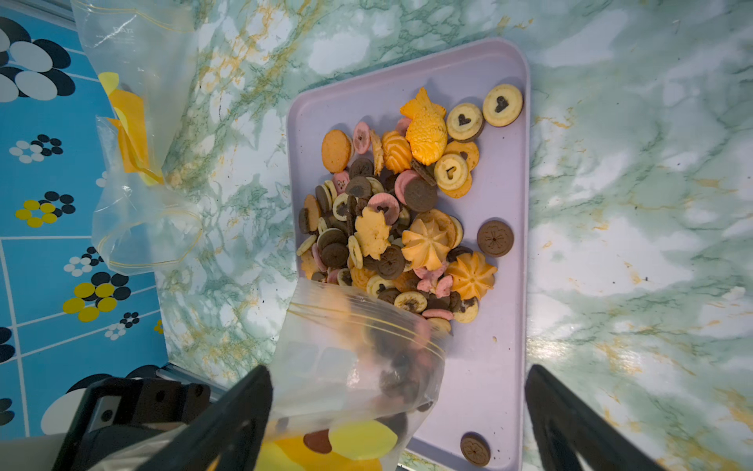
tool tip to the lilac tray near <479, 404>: 8.4 inches
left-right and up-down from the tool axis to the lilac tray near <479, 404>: right by 3.4 inches and down by 6.7 inches
